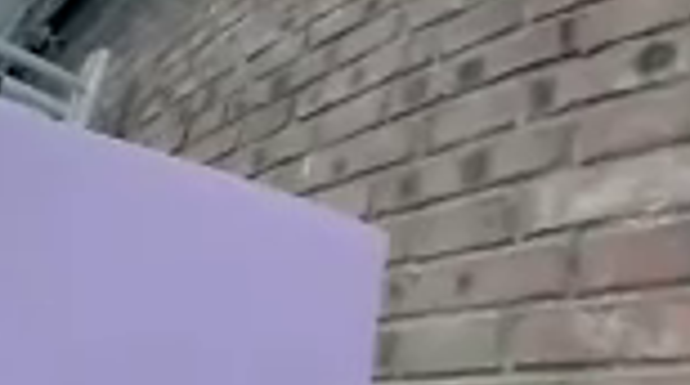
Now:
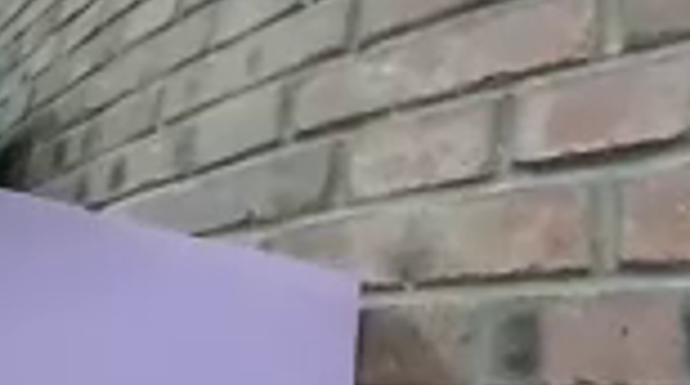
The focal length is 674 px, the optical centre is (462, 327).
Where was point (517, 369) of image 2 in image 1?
out of view
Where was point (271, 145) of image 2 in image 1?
[489, 370]
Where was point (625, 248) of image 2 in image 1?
out of view
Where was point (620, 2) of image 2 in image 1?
out of view
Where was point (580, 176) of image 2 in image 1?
out of view
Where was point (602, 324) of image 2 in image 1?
out of view
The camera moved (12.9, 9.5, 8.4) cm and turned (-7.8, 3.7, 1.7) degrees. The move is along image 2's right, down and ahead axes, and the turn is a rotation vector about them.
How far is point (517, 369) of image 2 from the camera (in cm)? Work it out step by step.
In image 1: out of view, so can't triangulate
Depth by eye ≈ 34.0 cm
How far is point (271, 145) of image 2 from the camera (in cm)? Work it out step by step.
In image 1: (489, 370)
Lens distortion: too large to triangulate
Depth by eye ≈ 48.0 cm
